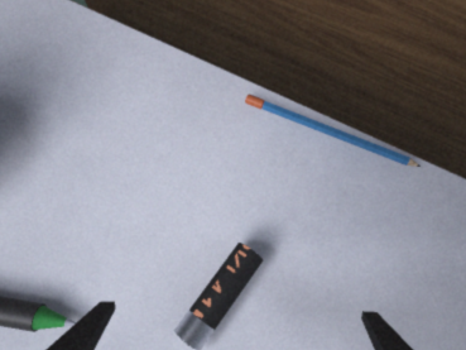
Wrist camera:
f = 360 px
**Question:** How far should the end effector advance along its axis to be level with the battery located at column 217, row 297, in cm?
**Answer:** ~6.5 centimeters.

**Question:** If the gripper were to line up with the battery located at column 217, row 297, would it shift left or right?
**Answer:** Left.

